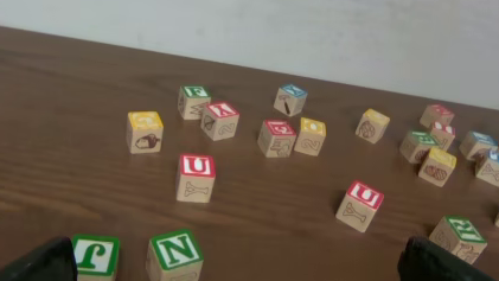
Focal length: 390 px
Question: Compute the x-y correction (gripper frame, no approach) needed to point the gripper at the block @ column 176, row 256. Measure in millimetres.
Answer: Left by 38 millimetres; down by 120 millimetres.

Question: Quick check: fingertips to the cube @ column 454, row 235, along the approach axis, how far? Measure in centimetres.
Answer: 19.0 centimetres.

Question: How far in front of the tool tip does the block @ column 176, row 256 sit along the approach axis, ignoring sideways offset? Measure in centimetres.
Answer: 11.9 centimetres.

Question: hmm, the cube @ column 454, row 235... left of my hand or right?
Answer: Right.

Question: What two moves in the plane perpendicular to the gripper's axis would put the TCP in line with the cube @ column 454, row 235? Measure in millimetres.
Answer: Right by 195 millimetres; down by 165 millimetres.

